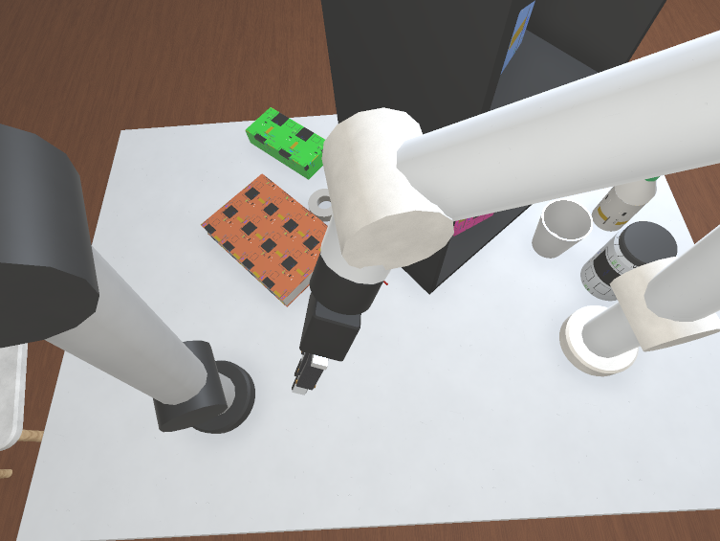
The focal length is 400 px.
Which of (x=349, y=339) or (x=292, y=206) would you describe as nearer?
(x=349, y=339)

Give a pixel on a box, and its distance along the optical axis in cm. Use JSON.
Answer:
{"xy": [287, 142], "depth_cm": 86.1}

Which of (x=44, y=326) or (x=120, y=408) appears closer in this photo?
(x=44, y=326)

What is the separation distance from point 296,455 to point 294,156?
57.2cm

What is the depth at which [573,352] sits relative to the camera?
652 millimetres

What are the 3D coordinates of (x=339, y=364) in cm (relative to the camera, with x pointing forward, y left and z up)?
(69.7, 3.5, -16.3)

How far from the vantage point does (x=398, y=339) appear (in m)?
0.71

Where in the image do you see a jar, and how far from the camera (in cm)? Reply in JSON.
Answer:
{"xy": [626, 256], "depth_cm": 60.7}

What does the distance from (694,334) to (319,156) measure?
0.69 meters

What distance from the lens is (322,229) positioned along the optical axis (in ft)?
2.53

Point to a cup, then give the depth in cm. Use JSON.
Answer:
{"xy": [561, 224], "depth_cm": 75.2}

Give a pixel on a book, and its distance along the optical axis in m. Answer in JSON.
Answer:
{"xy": [270, 236], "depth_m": 0.771}

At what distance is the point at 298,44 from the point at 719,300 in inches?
93.33

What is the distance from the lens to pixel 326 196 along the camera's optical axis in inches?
32.56

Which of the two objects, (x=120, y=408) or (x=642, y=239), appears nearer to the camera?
(x=642, y=239)

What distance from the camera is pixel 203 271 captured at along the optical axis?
2.587 ft

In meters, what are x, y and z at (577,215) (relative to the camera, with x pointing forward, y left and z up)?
(0.716, -0.388, 0.097)

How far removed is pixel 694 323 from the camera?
46.0cm

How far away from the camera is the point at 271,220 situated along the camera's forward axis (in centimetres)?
78.7

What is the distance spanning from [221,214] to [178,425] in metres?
0.41

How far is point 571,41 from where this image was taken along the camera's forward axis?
586 millimetres
